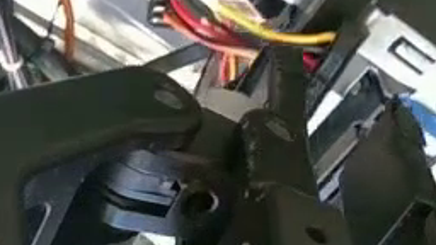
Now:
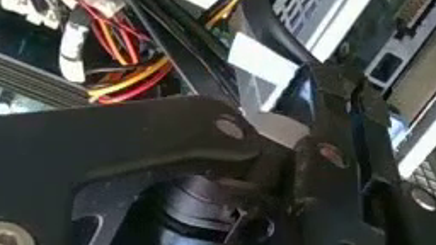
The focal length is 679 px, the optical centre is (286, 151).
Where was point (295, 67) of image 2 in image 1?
hidden
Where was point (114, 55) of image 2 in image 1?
hidden
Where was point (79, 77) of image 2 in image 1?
hidden
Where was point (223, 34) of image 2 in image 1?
hidden
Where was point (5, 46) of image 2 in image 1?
out of view
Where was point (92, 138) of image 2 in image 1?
on the gripper
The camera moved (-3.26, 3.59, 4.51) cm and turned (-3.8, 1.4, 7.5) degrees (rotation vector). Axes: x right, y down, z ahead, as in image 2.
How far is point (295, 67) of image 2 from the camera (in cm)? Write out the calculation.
Same point in image 1: hidden, so can't triangulate
Depth by eye ~ 15.6 cm
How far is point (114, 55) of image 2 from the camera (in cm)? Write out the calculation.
Same point in image 1: hidden, so can't triangulate
Depth by eye ~ 25.4 cm
